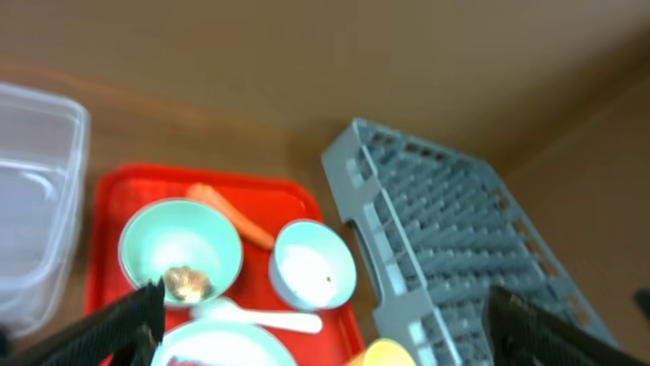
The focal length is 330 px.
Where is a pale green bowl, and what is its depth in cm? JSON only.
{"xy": [179, 234], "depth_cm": 38.6}
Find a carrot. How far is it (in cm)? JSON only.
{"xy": [201, 192], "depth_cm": 40.7}
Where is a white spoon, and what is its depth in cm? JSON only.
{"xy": [219, 309], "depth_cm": 35.6}
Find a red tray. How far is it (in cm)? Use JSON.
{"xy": [274, 201], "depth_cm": 50.9}
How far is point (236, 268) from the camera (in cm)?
35.8
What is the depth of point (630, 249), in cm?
76.2
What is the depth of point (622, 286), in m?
0.761
